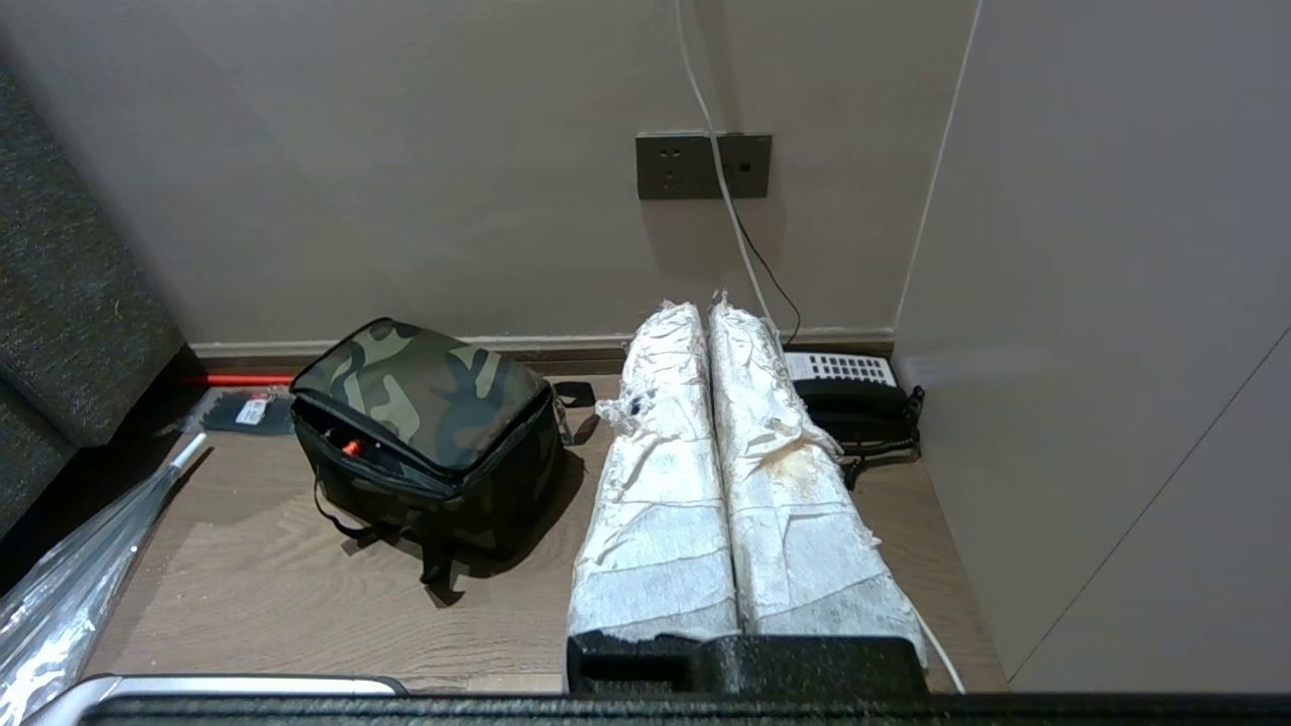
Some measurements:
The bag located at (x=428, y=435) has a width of 360mm.
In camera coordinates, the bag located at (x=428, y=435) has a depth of 779mm.
